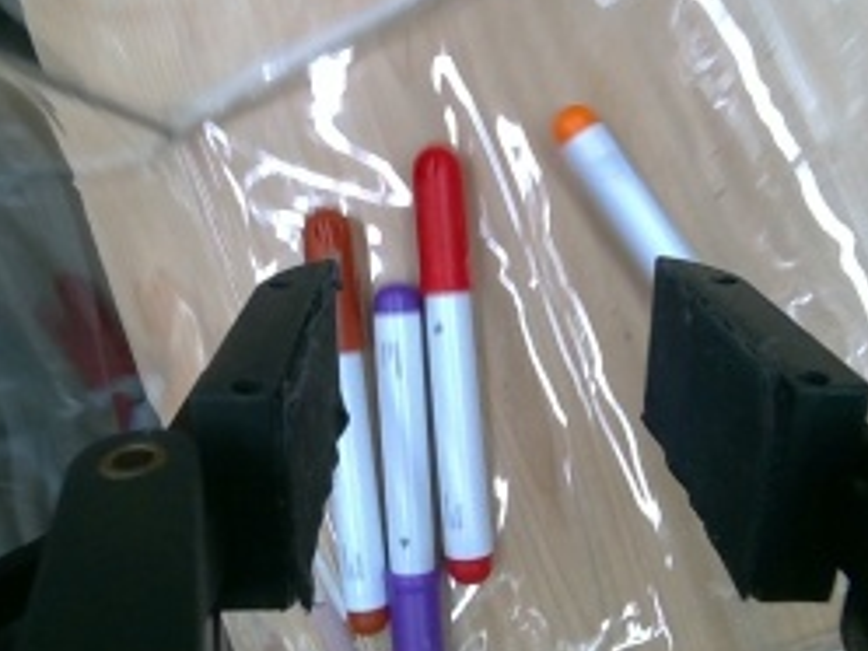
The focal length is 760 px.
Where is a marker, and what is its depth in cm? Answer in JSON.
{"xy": [435, 166], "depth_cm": 23.7}
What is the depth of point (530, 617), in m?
0.241
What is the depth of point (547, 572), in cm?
24.1
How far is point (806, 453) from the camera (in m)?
0.072
